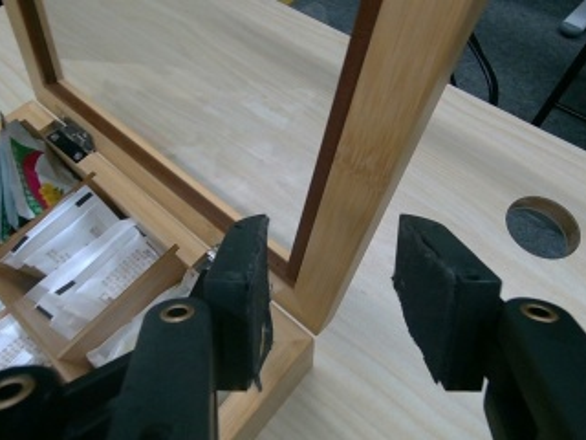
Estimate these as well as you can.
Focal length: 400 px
**Work out which of the spot at (145, 156) and the spot at (431, 347) is closer to the camera. Format: JSON**
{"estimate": "spot at (431, 347)"}

**Find the distance between the spot at (99, 125) and the camera. Report lengths in centimetres. Format: JSON**
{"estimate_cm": 21.6}

**What depth would a depth sensor at the camera report for the spot at (506, 116)? Report lengths in centimetres. Format: JSON**
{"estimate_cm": 32.7}

**Tell me how far into the scene the spot at (566, 65) sits, measured from the camera. Report lengths in centimetres. Format: JSON**
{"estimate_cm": 122.4}

**Distance from the spot at (145, 156) to the spot at (420, 162)? Report lengths in centimetres. Format: JSON**
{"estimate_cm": 20.2}

